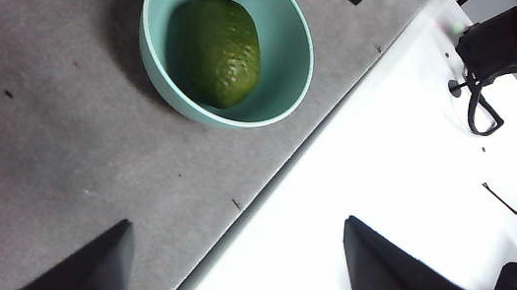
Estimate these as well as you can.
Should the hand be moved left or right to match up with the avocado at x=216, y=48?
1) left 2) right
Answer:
1
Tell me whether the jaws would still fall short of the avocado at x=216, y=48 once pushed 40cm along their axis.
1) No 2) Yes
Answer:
1
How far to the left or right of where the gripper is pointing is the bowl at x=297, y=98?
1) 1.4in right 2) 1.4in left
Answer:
1
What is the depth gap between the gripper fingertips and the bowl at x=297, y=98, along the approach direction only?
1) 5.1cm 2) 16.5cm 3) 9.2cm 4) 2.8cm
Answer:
2
